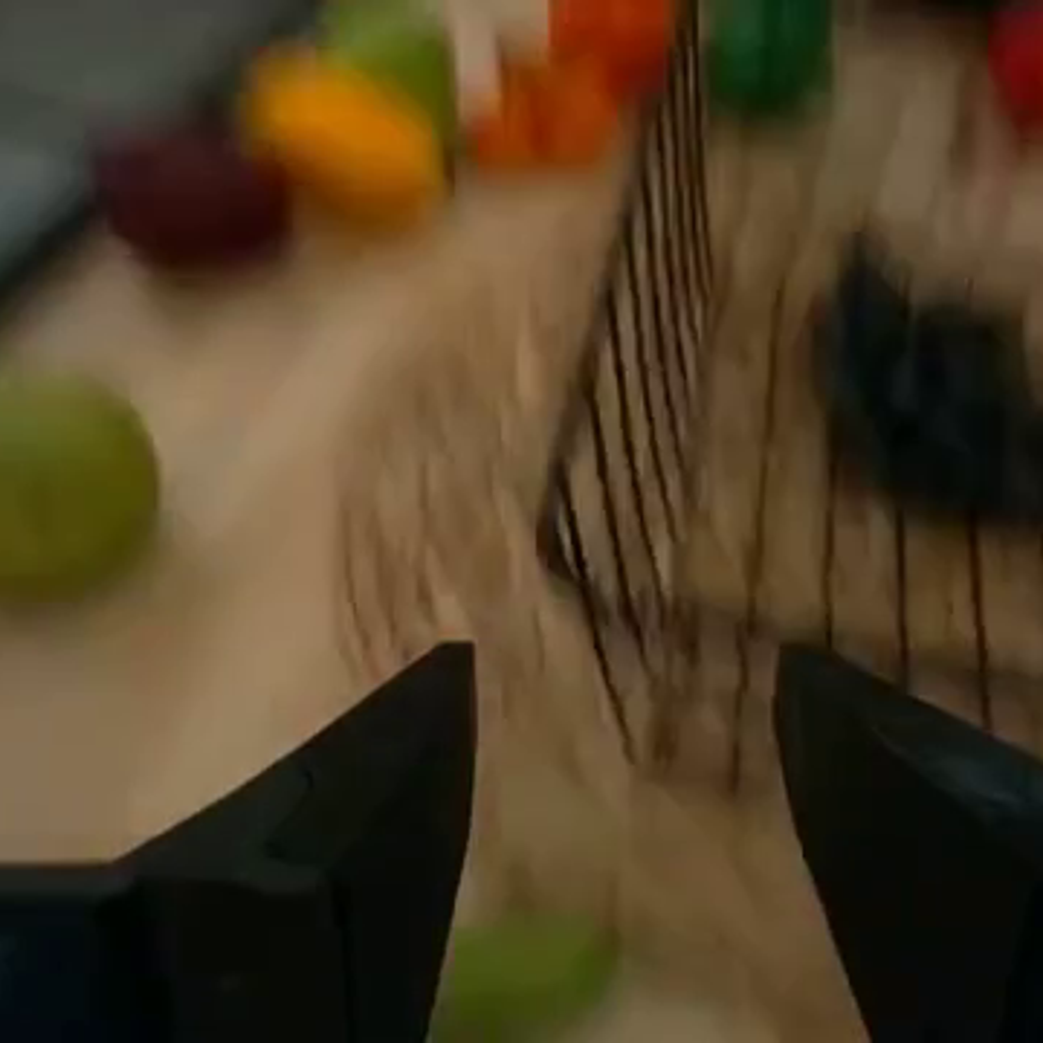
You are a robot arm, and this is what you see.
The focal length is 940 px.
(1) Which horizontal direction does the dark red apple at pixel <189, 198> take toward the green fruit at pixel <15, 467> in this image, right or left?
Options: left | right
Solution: left
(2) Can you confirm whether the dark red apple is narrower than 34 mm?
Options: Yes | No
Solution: No
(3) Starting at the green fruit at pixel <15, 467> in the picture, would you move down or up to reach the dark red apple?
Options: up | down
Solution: up
